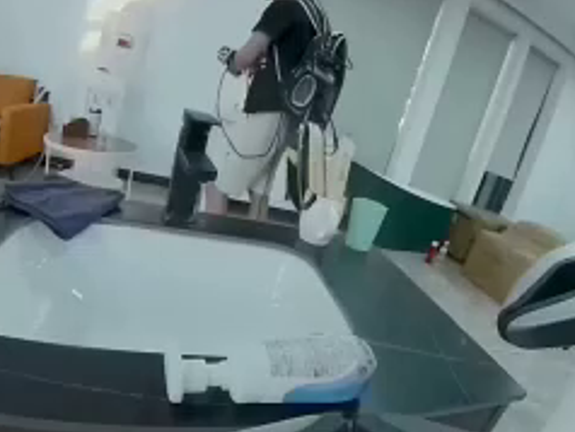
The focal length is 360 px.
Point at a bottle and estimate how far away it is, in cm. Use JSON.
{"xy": [320, 370], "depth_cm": 27.9}
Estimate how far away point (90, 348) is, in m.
0.269
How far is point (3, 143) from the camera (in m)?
1.895
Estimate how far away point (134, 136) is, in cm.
269.6
